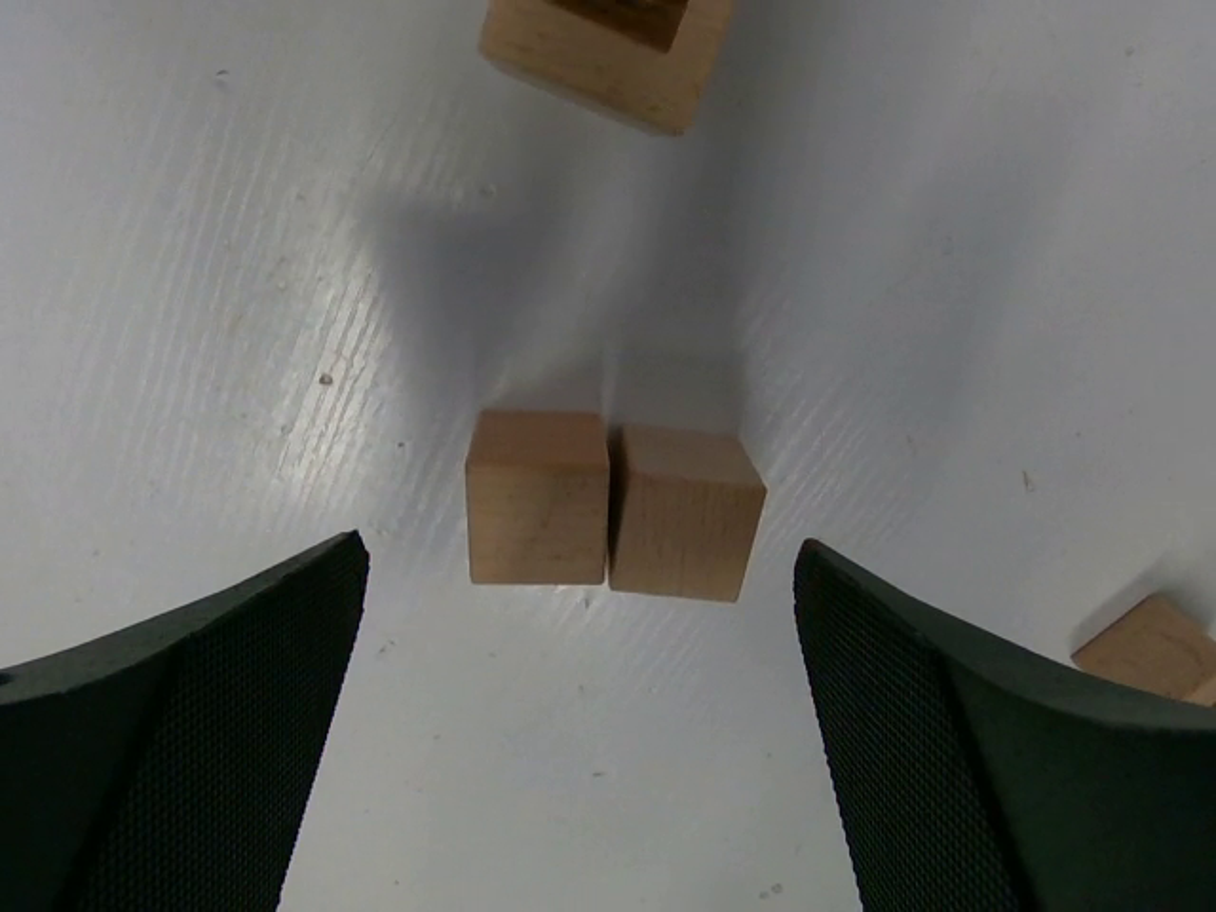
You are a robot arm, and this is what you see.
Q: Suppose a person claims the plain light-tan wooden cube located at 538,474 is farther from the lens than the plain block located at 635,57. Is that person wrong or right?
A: Right
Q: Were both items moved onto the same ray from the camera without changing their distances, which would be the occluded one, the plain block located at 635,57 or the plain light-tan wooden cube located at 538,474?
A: The plain light-tan wooden cube
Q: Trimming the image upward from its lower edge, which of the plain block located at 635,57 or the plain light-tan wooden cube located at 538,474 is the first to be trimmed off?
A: The plain light-tan wooden cube
